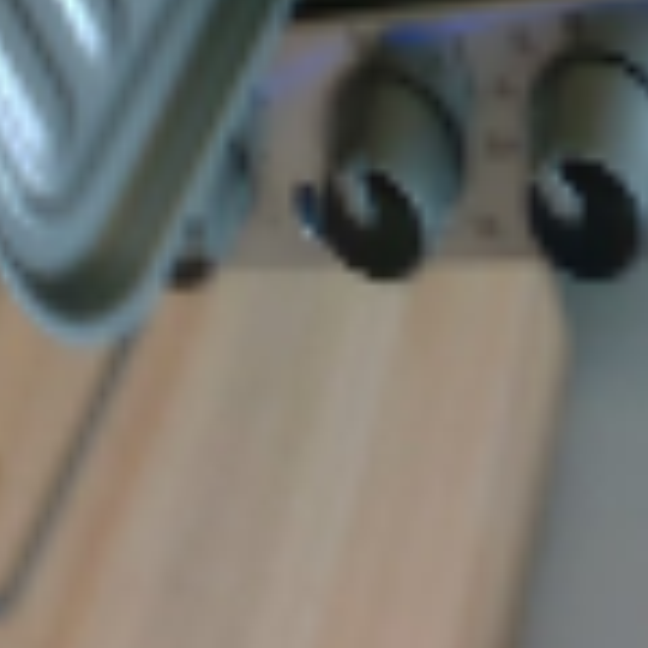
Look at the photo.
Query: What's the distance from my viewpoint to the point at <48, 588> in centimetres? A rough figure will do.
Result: 41 cm
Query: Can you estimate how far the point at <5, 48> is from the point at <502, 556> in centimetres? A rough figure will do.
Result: 44 cm
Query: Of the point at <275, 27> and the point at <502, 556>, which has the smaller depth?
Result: the point at <275, 27>
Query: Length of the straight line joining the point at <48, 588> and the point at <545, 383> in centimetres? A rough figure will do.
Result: 36 cm
